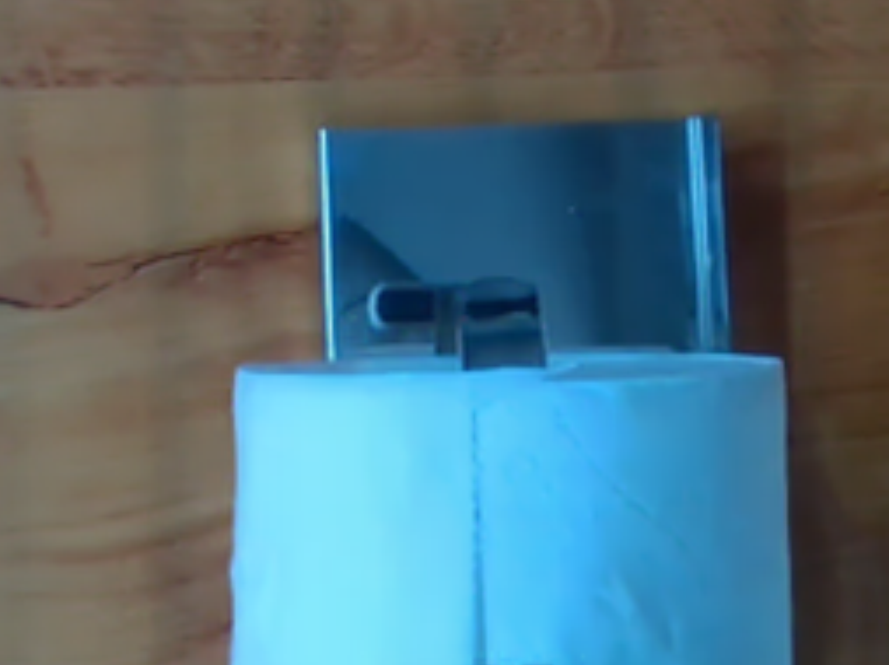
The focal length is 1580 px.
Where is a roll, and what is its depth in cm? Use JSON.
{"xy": [516, 519], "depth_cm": 28.3}
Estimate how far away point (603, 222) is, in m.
0.40
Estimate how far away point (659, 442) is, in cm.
29.4
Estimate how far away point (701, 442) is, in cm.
30.1
